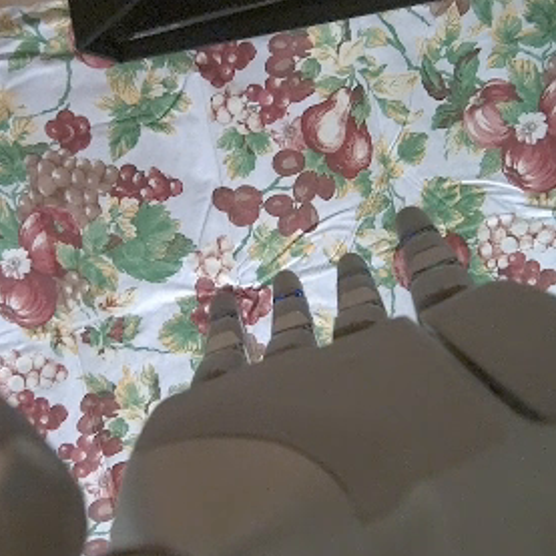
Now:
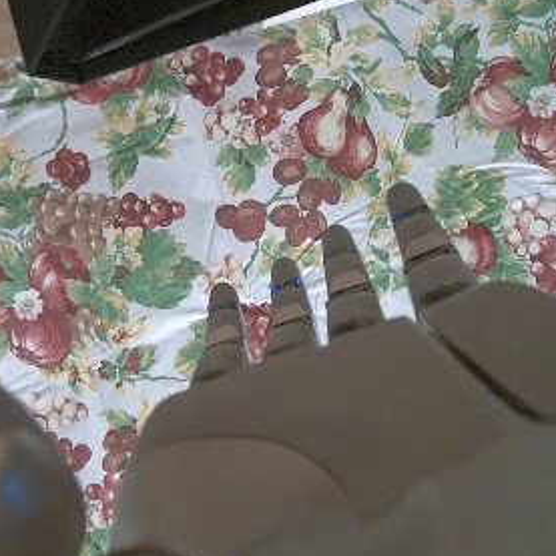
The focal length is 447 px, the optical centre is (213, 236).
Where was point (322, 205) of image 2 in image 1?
[315, 199]
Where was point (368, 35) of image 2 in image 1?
[377, 38]
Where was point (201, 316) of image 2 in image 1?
[188, 293]
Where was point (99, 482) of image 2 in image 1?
[73, 442]
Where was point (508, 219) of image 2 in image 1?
[483, 234]
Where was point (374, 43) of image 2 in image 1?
[381, 47]
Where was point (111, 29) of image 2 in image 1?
[162, 13]
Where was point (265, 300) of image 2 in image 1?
[252, 284]
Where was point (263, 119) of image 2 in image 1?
[269, 108]
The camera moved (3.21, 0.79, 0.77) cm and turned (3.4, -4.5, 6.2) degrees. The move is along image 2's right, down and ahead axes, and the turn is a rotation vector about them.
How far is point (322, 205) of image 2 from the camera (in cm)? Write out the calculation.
In image 1: (315, 199)
Lens distortion: small
Corrected for the turn = (315, 199) rotated by (-3.4, 4.5, -6.2) degrees = (349, 212)
Disparity in x = 349 − 322 = 27 px
Pixels from centre = 349 − 213 = 136 px
Depth = (focal length × move right − pixels from centre × move ahead) / disparity = (447 × 3.21 − 136 × 0.77) / 27 = (1434.87 − 104.72) / 27 = 1330.15 / 27 = 49.3 cm
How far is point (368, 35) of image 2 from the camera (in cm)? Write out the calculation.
In image 1: (377, 38)
Lens distortion: small, but non-square pixels can throw off triangulation
Estimated depth ≈ 49.8 cm
